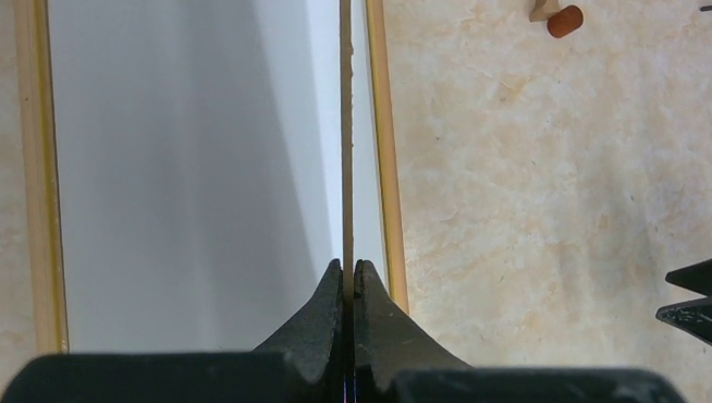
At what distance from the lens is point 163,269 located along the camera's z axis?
433 millimetres

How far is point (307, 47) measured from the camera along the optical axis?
1.607ft

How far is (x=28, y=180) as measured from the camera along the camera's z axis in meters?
0.40

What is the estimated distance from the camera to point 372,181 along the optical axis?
19.70 inches

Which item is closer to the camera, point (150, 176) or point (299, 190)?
point (150, 176)

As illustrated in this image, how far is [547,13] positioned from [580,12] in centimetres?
4.0

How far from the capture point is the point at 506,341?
21.20 inches

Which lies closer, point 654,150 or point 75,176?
point 75,176

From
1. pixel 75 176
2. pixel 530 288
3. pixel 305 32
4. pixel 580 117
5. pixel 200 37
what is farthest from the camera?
pixel 580 117

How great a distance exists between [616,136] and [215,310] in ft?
1.75

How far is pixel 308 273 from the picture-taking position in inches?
18.65

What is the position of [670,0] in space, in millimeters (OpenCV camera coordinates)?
(435, -278, 652)

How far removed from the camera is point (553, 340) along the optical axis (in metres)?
0.56

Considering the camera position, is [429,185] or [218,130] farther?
[429,185]

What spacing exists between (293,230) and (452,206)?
0.594 feet

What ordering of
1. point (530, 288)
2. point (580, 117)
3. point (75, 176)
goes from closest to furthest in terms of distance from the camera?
1. point (75, 176)
2. point (530, 288)
3. point (580, 117)

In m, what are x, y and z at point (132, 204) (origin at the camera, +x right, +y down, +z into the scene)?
(-0.206, 0.003, 0.429)

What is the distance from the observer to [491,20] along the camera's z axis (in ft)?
1.84

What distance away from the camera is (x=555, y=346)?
0.56 metres

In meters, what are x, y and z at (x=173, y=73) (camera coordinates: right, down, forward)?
(-0.174, -0.122, 0.448)

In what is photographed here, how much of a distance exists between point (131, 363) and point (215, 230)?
1.421 feet

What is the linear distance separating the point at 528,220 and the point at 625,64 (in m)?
0.26

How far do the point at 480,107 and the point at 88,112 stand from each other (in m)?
0.41
